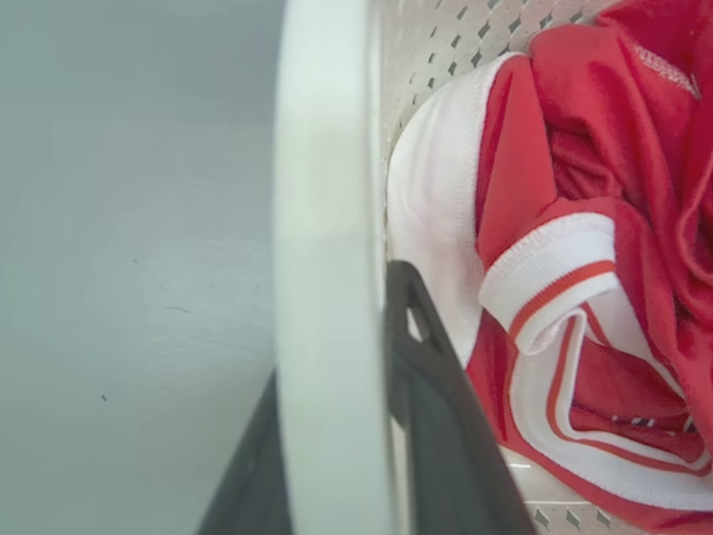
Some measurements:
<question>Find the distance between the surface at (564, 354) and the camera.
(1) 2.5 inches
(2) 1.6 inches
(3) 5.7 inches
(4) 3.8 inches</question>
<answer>3</answer>
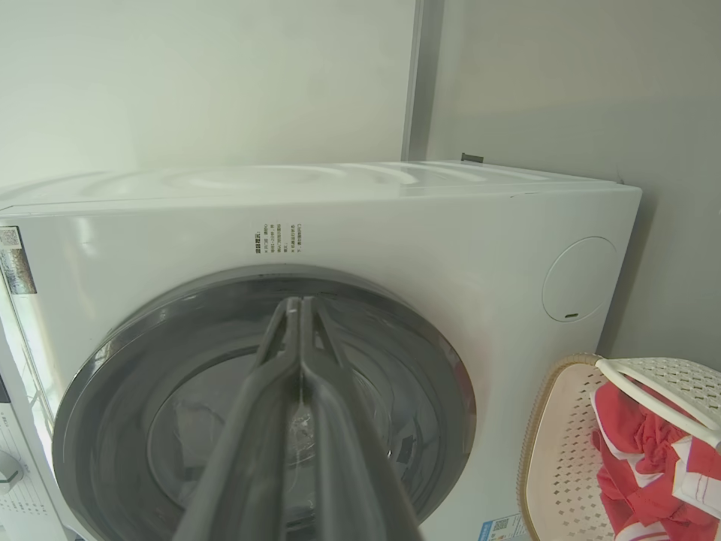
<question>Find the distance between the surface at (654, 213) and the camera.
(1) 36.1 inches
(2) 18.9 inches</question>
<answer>2</answer>
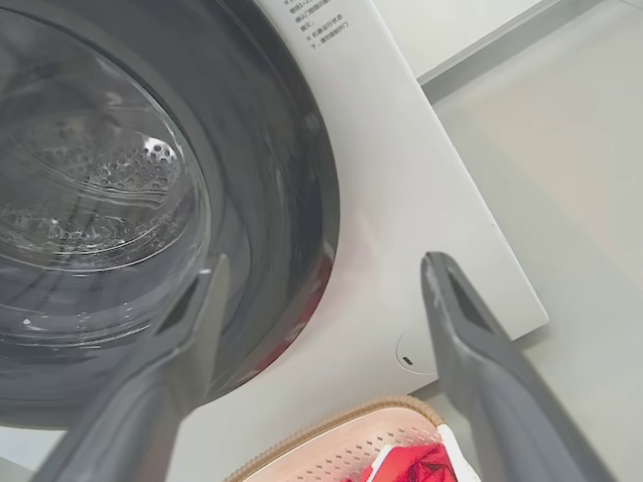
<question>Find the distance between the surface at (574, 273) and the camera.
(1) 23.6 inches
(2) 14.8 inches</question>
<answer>1</answer>
